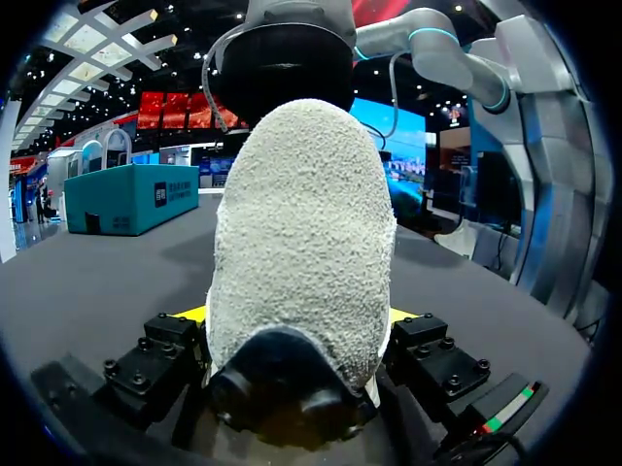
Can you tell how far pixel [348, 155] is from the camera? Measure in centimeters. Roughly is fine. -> 6 cm
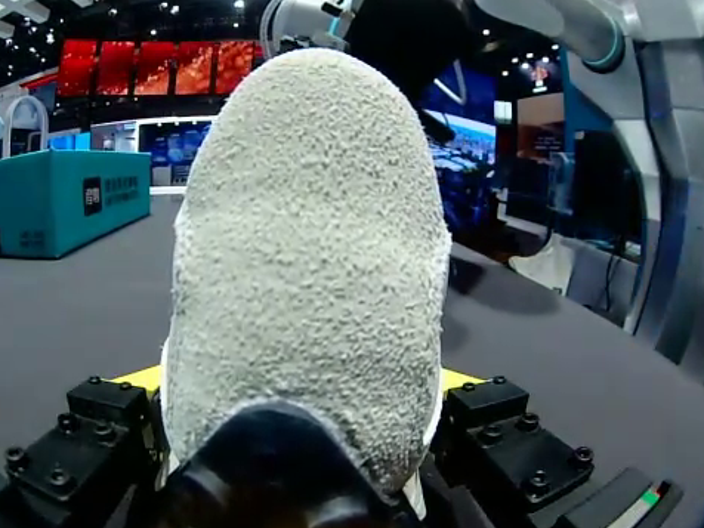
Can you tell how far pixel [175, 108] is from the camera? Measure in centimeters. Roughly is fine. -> 424 cm
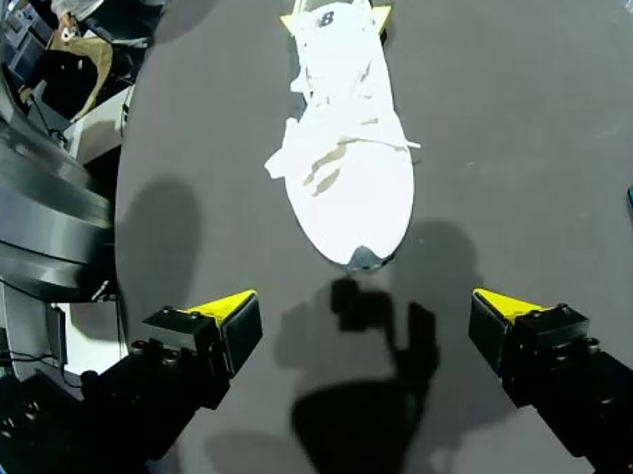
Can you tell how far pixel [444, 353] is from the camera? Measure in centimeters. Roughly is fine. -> 22 cm
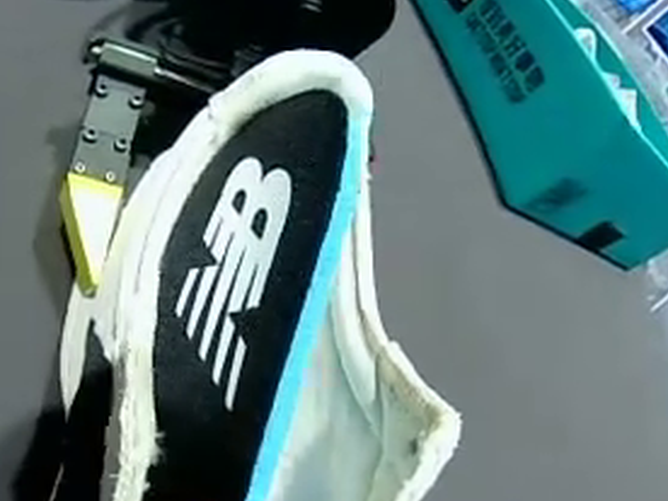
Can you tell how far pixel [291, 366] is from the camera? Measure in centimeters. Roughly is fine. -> 11 cm
